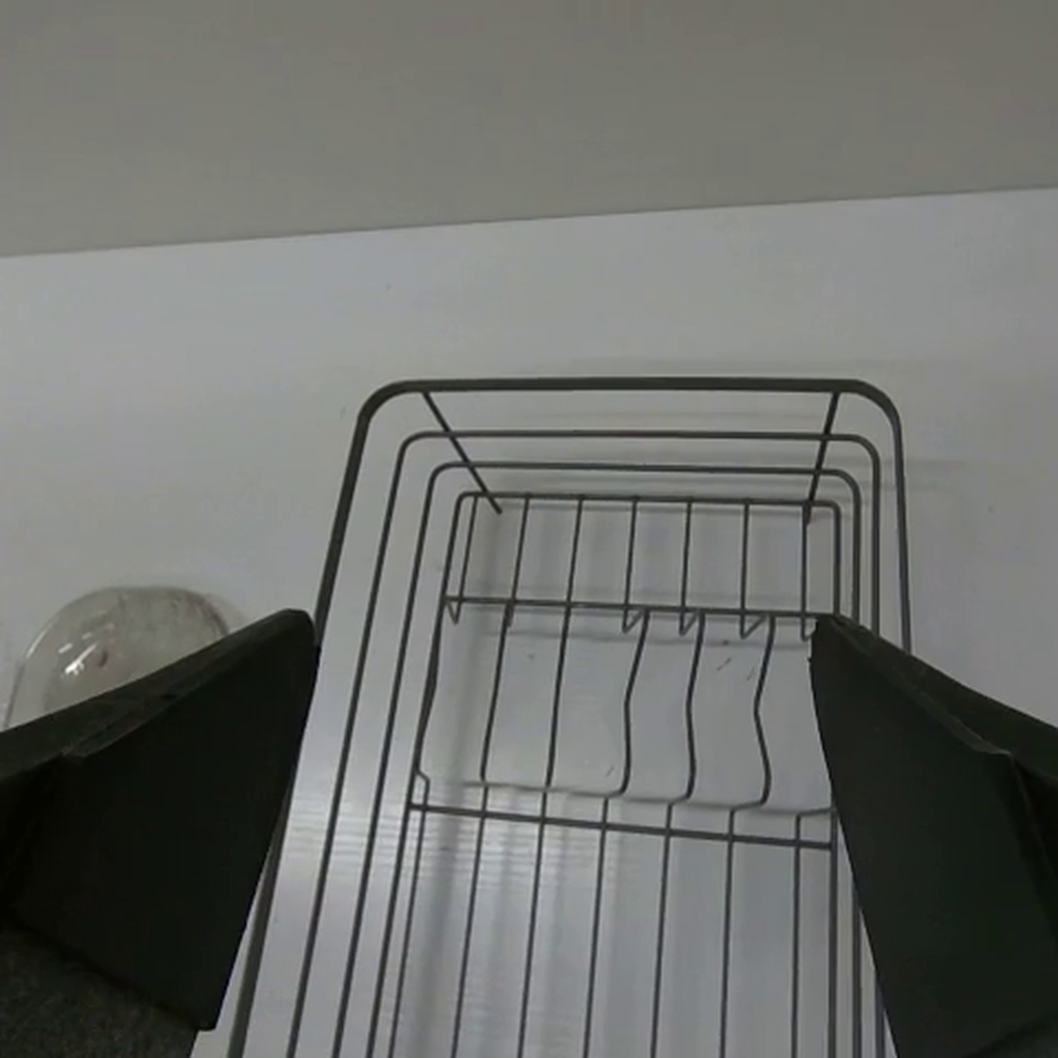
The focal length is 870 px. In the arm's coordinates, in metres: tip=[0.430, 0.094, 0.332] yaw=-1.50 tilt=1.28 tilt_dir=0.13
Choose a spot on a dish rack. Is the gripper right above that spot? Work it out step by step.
Dish rack: pixel (580, 854)
Spot straight below the gripper: (705, 802)
Offset right in the picture ≈ -0.062 m
Offset up in the picture ≈ -0.025 m
Picture right, in the arm's axes = (cos(yaw), sin(yaw)) = (cos(-1.50), sin(-1.50)) = (0.071, -0.997)
Picture up, in the arm's axes = (-sin(yaw), cos(yaw)) = (0.997, 0.071)
Move = offset right * picture right + offset up * picture up = -0.062 * (0.071, -0.997) + (-0.025) * (0.997, 0.071) = (-0.029, 0.060) m
Target = tip + move = (0.430, 0.094) + (-0.029, 0.060) = (0.401, 0.154) m
Length of the move = sqrt((-0.029)^2 + 0.060^2) = 0.067 m
Lined up (within 0.02 m)? 0.067 >= 0.02, so no
